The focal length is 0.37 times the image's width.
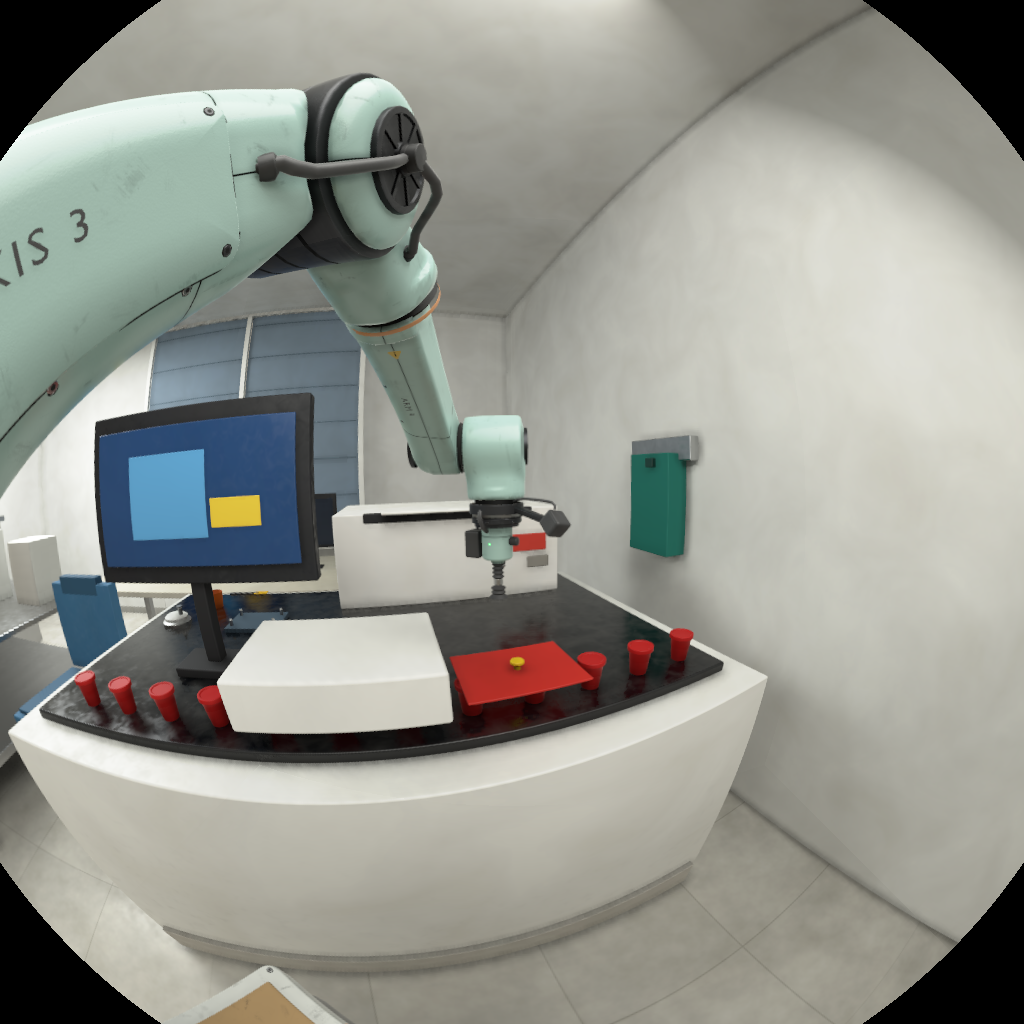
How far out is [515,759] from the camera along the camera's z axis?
0.505 meters

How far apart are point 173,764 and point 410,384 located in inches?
28.01

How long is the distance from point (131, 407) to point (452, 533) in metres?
4.118

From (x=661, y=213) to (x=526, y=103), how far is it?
0.828 m

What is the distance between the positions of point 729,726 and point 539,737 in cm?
43.4

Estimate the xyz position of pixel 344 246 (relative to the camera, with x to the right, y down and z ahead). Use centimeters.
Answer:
(-7.1, -11.3, 12.0)

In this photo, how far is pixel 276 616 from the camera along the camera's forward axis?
956 millimetres

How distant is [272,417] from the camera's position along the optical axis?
613mm

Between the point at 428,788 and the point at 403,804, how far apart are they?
46mm

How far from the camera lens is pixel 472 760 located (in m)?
0.502

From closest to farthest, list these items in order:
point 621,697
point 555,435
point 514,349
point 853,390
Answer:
point 621,697
point 853,390
point 555,435
point 514,349

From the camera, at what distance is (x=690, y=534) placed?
144.0 centimetres

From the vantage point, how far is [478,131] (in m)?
1.098

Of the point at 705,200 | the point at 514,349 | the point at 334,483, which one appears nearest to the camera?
the point at 705,200

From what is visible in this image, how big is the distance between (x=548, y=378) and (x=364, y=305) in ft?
8.749

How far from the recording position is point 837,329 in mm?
710

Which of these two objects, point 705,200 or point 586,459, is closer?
point 705,200

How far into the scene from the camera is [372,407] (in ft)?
10.666

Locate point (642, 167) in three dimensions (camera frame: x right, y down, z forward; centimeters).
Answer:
(68.8, -181.8, 129.0)

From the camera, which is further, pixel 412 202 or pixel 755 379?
pixel 755 379

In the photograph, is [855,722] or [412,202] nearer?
[412,202]

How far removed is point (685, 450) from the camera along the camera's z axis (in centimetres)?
137.9

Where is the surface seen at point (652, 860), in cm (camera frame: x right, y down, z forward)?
(37.1, 92.0, 63.1)
